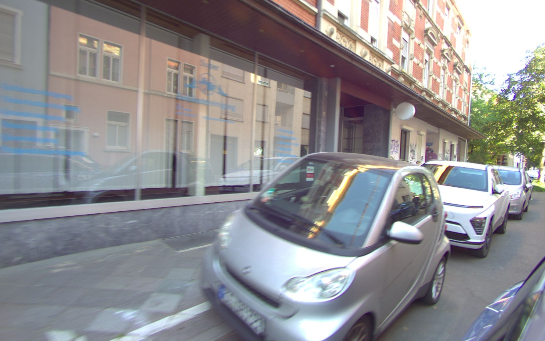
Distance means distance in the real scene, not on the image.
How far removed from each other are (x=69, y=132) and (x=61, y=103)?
428 mm

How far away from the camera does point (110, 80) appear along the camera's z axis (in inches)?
169

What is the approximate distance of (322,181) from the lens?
9.27 feet

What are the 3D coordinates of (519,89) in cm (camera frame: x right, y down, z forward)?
(1959, -584, 2202)

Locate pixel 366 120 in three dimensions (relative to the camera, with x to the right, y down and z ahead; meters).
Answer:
(3.53, -1.62, 10.19)

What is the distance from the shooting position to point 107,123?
14.0 ft

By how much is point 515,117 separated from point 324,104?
82.6 ft

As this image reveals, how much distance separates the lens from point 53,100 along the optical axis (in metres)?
3.75

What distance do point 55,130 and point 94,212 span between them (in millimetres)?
1196

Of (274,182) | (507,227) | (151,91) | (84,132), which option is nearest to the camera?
(274,182)

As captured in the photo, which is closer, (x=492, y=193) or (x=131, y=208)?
(x=131, y=208)

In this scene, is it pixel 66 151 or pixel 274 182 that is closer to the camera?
pixel 274 182

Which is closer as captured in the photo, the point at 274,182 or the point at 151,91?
the point at 274,182

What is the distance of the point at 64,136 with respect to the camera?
151 inches

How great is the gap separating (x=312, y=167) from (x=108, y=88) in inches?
132

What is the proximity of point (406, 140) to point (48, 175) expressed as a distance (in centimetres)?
1236

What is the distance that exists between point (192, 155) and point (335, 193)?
9.00ft

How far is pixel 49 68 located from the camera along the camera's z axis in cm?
377

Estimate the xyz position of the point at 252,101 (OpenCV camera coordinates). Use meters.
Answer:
(-0.36, -1.40, 6.25)

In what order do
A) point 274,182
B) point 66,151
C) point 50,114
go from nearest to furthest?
point 274,182
point 66,151
point 50,114

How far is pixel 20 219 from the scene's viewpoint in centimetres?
318

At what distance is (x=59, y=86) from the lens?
12.5 feet

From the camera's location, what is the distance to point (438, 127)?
15.5 meters
